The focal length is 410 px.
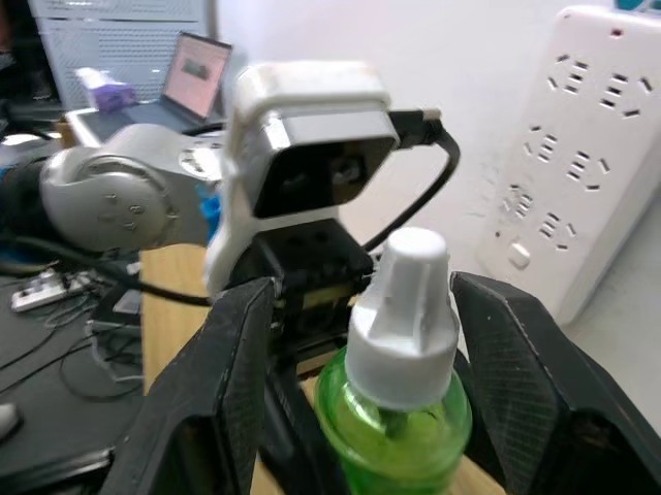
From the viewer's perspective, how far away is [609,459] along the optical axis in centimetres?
5.6

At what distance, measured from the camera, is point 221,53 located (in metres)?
0.935

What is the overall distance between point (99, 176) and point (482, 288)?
0.623ft

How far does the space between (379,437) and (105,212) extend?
0.180 metres

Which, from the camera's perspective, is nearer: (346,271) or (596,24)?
(346,271)

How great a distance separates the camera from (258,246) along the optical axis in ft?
0.474

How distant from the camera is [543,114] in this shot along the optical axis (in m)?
0.235

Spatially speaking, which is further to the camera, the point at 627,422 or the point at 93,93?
the point at 93,93

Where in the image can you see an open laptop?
(196, 73)

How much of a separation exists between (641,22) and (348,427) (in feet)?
0.717

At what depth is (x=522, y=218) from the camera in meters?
0.260

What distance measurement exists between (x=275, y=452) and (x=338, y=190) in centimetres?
8.3

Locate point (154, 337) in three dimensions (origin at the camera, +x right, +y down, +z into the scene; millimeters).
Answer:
(-205, 106, 471)

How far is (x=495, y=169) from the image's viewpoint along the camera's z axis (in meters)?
0.308

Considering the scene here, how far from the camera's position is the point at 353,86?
11.7 cm

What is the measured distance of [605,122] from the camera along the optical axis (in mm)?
201

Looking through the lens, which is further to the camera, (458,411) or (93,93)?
(93,93)

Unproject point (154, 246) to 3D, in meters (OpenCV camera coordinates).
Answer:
(-0.097, 0.000, 0.222)
